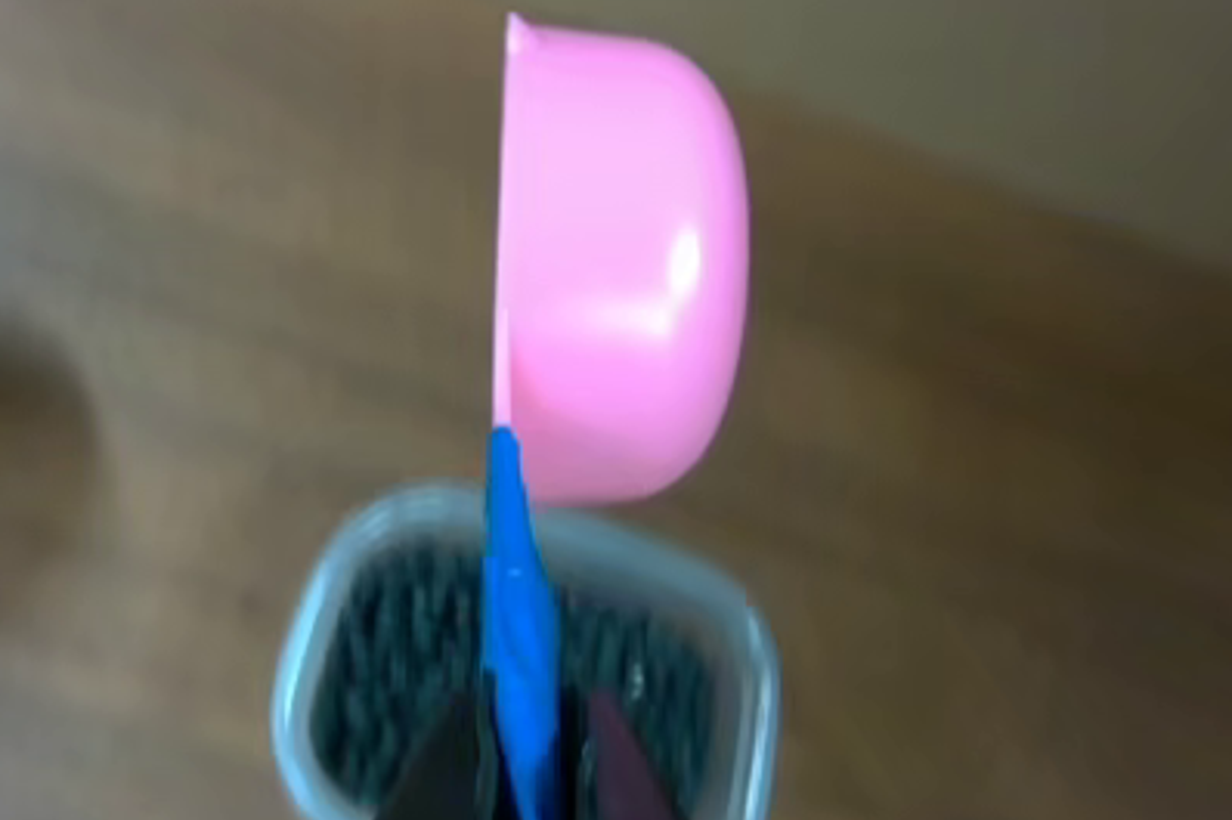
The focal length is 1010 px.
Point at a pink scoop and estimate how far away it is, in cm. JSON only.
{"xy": [620, 295], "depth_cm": 11.9}
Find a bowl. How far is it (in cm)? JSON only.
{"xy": [620, 567], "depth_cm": 35.0}
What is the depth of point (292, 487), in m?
0.405
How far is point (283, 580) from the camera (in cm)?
38.9
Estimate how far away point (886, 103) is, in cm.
53.8
